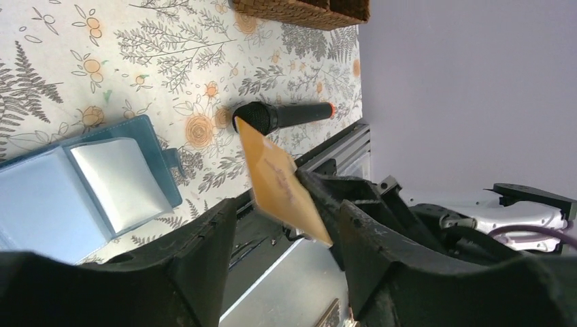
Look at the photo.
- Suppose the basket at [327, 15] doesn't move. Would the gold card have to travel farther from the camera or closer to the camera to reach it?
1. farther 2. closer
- 1
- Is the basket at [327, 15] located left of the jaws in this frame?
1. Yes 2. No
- 2
